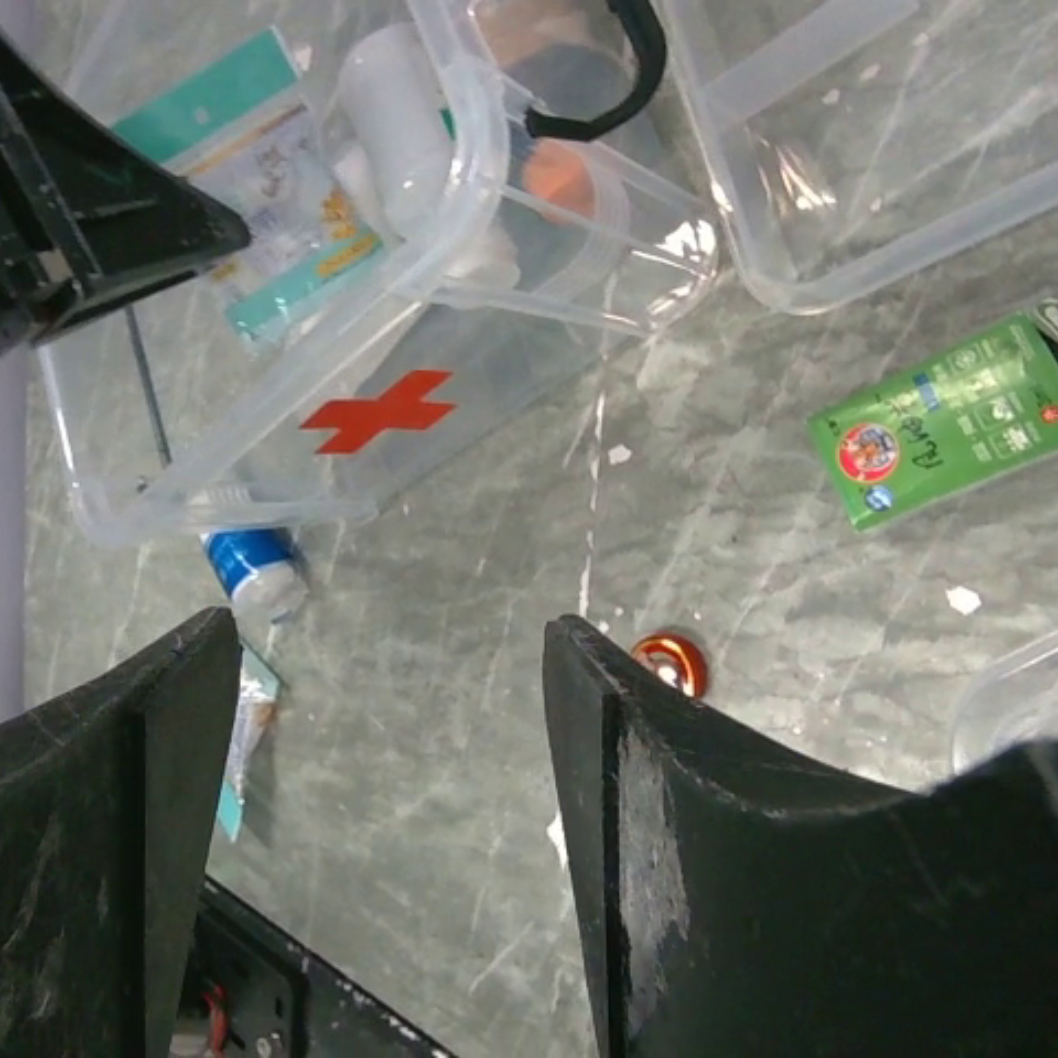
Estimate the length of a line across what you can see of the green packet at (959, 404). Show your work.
True size: about 3.2 cm
Endpoints: (936, 356), (994, 475)
Size in the image = sqrt((994 - 936)^2 + (475 - 356)^2) = 132 px
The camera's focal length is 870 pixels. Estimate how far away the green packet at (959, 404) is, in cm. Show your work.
Distance from the camera = focal length * true size / size in the image = 870 * 3.2 / 132 = 21.1 cm
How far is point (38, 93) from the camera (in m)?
0.265
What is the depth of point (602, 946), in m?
0.103
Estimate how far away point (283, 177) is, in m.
0.367
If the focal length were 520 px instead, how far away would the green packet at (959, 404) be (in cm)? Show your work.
Distance from the camera = focal length * true size / size in the image = 520 * 3.2 / 132 = 12.6 cm
